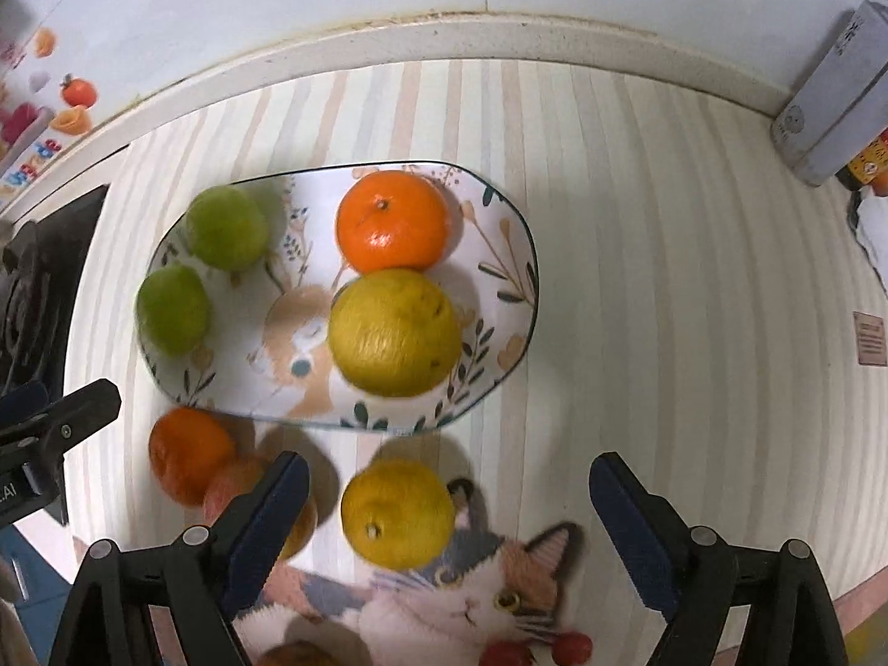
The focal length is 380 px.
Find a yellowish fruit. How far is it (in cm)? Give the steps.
Location: (393, 334)
Opposite edges: (328, 333), (460, 333)
Size in pixels = 460 - 328 = 132 px
Actual size ≈ 5.9 cm
Depth = focal length * actual size / size in pixels = 380 * 5.9 / 132 = 17.0 cm
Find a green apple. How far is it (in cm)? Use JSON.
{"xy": [225, 222], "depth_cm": 18.5}
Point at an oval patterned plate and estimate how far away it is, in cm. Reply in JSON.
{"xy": [259, 370], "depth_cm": 21.9}
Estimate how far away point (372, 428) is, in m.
0.187
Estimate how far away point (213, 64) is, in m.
0.236
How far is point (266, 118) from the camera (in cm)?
26.5
